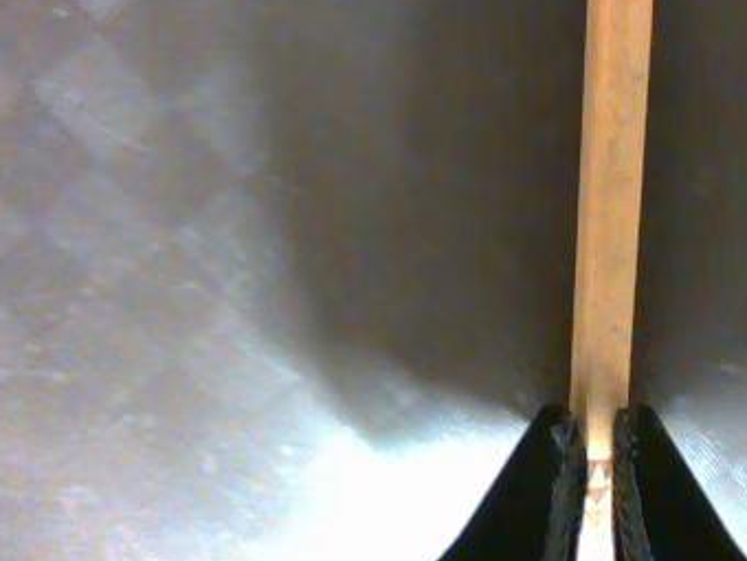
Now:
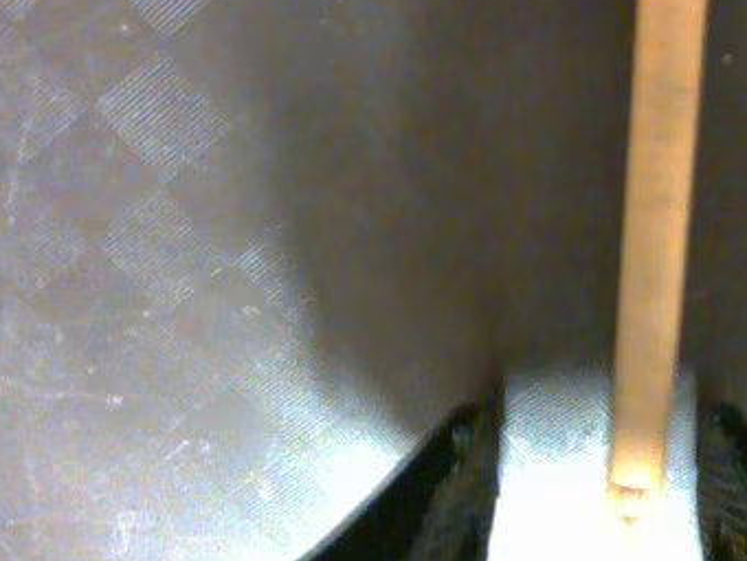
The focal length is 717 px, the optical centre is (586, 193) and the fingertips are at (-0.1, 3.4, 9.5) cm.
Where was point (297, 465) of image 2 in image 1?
[240, 437]
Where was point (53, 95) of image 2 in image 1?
out of view
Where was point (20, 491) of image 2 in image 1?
out of view
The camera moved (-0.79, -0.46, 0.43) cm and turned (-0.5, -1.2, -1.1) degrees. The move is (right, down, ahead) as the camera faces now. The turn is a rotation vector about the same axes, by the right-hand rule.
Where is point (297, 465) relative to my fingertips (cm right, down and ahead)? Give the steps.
In image 1: (240, 437)
Lens distortion: small
Corrected for the turn = (240, 437) rotated by (0.5, 1.2, 1.1) degrees = (255, 421)
Parallax in y = 421 - 465 = -44 px
Pixels from centre = 421 - 193 = 228 px
Depth = (focal length * move down - pixels from centre * move ahead) / parallax = (717 * (-0.46) - 228 * 0.43) / (-44) = (-329.82 - 98.04) / (-44) = -427.86 / (-44) = 9.7 cm
Right of the camera = (x - centre x) * depth / focal length = (297 - 586) * 9.7 / 717 = -3.9 cm
Down from the camera = (y - centre y) * depth / focal length = (465 - 193) * 9.7 / 717 = 3.7 cm
From the fingertips = (right, down, depth) - fingertips = (-3.9, 3.7, 9.7) - (-0.1, 3.4, 9.5) = (-3.8, 0.3, 0.2) cm
Between the fingers? maybe
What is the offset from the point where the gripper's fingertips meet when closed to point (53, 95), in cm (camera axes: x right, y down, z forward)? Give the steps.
In image 1: out of view, so can't triangulate
Depth: about 8.6 cm
Right of the camera = (x - centre x) * depth / focal length = (53 - 586) * 8.6 / 717 = -6.4 cm
Down from the camera = (y - centre y) * depth / focal length = (95 - 193) * 8.6 / 717 = -1.2 cm
From the fingertips = (right, down, depth) - fingertips = (-6.4, -1.2, 8.6) - (-0.1, 3.4, 9.5) = (-6.3, -4.6, -0.9) cm
Between the fingers? no
